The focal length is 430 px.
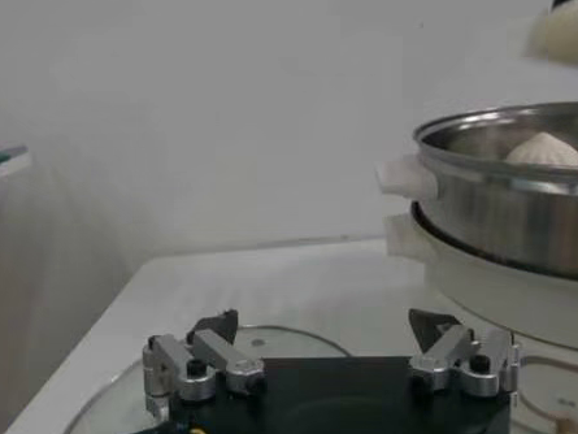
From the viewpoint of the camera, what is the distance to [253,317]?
1.752 feet

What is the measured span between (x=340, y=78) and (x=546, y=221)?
0.436 metres

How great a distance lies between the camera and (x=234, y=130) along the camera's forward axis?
66.9cm

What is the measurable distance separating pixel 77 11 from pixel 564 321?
700 millimetres

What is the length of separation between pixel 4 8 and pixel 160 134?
10.85 inches

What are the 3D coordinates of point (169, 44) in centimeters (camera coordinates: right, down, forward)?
(-17.5, -25.2, 62.9)

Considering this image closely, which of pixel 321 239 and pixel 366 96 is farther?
pixel 321 239

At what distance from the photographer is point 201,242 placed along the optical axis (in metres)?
0.738

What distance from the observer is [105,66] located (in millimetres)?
646

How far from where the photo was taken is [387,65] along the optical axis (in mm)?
621

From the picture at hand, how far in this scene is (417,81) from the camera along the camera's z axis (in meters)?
0.626

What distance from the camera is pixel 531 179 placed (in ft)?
0.845

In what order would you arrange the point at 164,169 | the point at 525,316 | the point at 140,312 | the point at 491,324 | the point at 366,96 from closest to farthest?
the point at 525,316 → the point at 491,324 → the point at 140,312 → the point at 366,96 → the point at 164,169

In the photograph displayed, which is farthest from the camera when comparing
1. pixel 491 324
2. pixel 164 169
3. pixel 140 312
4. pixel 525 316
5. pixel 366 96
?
pixel 164 169

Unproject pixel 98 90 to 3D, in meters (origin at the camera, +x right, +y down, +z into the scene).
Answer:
(-0.292, -0.193, 0.659)

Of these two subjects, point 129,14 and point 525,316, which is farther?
point 129,14

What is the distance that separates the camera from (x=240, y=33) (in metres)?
0.618

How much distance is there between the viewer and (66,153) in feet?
2.285

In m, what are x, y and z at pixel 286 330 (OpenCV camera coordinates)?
(-0.003, 0.130, 0.489)

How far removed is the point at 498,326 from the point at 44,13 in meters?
0.706

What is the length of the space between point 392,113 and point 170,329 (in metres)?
0.440

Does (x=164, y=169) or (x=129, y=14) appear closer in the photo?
(x=129, y=14)

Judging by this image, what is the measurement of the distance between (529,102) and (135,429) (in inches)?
26.18
